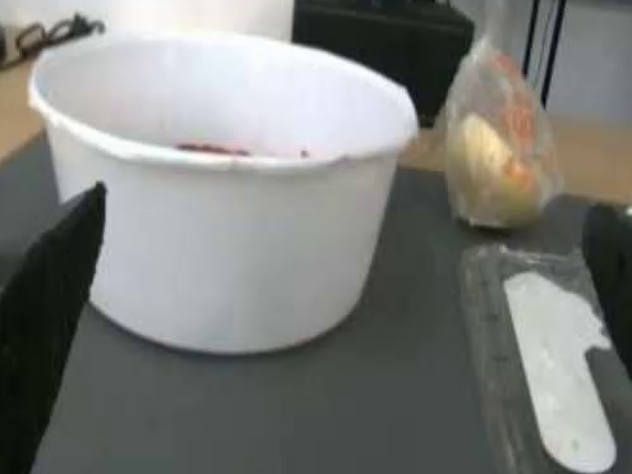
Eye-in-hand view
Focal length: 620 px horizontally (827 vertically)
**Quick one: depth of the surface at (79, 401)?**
293 millimeters.

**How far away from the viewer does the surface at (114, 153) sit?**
271 millimeters.

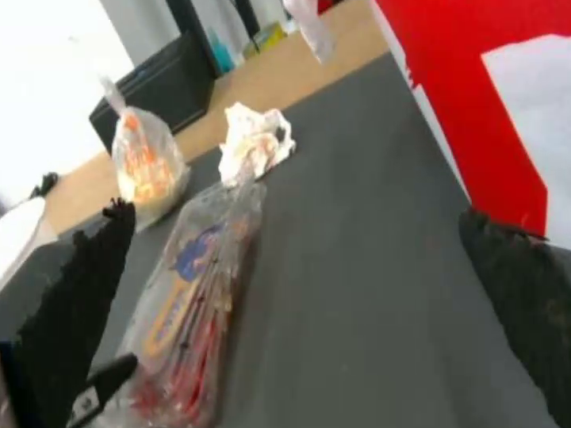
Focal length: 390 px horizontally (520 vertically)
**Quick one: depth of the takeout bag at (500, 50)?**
145 millimeters.

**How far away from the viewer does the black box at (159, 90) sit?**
678 millimeters.

